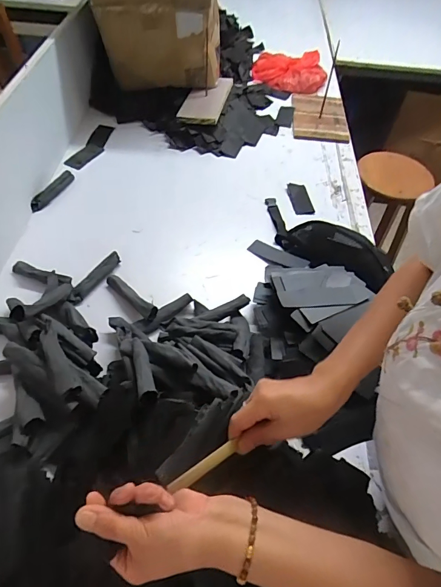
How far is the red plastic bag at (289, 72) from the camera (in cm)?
146.7
